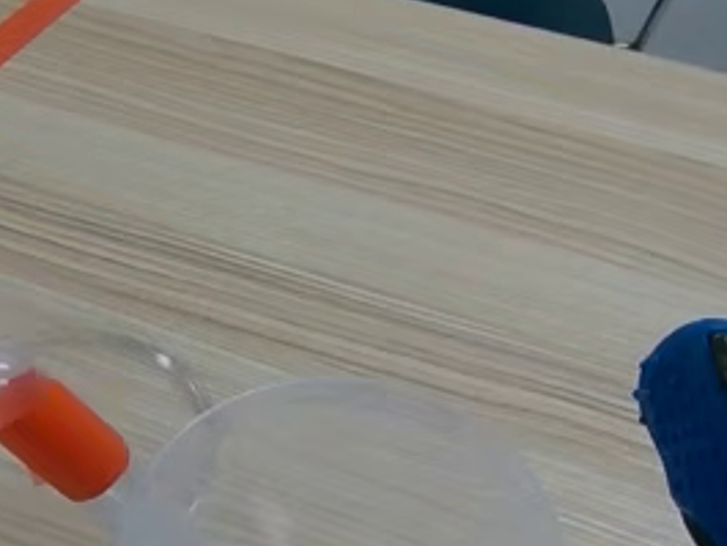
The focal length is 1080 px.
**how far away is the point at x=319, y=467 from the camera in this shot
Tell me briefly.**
22.8 cm.

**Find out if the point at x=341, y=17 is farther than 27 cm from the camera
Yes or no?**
Yes.

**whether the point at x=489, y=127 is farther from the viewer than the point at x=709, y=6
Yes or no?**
No.

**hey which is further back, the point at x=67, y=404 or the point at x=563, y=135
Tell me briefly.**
The point at x=563, y=135 is the more distant one.

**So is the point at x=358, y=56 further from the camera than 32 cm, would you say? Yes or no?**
Yes.

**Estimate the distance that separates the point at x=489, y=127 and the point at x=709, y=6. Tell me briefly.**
Looks like 141.9 cm.

